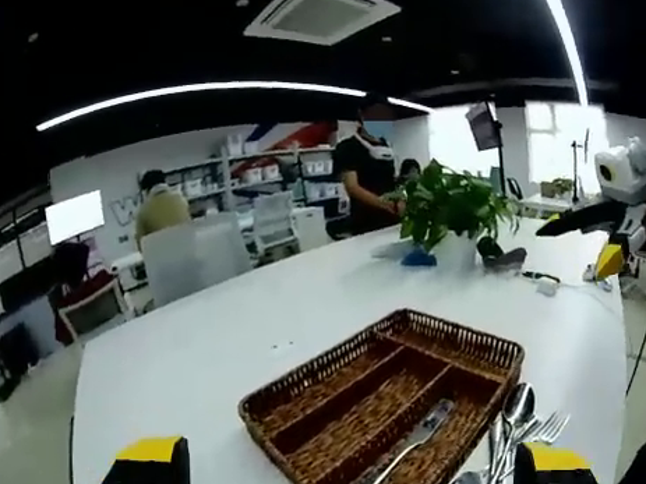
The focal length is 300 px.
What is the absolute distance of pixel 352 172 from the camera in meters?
1.647

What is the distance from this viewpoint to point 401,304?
65.4 centimetres

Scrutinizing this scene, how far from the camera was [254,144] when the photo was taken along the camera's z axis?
5.129m

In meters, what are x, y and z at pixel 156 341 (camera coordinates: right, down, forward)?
(-0.437, 0.230, 0.644)

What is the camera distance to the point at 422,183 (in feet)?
2.717

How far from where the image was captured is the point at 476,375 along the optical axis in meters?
0.316

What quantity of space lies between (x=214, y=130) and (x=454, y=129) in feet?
14.553

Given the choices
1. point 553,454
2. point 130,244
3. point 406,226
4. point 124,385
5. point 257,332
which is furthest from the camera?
point 130,244

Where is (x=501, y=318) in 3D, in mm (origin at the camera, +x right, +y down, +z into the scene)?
(372, 147, 517)

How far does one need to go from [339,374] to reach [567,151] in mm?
5476

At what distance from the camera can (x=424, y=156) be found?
571.1cm

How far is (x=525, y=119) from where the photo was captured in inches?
161.95

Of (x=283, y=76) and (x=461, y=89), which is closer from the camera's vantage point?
(x=283, y=76)

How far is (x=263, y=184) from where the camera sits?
5.137 meters

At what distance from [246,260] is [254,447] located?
39.26 inches

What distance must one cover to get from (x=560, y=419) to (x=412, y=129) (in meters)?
6.432

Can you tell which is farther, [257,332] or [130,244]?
[130,244]

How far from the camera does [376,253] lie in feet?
3.555

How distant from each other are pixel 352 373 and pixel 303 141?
5668mm

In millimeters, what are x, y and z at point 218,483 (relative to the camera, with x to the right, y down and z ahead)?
(-137, 274, 246)

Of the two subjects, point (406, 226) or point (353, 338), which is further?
point (406, 226)

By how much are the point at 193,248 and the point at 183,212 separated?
105.9 cm

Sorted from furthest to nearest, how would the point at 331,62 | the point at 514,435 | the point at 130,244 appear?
the point at 130,244
the point at 331,62
the point at 514,435
